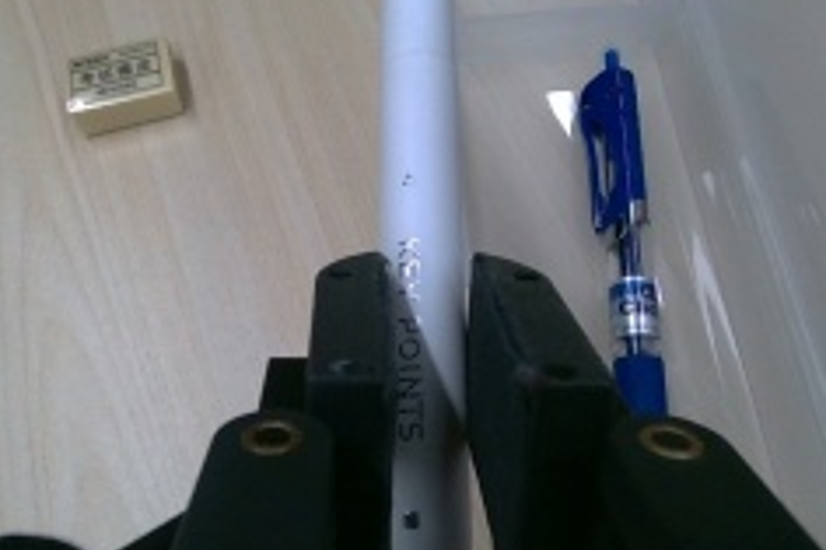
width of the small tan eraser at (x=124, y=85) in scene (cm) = 3
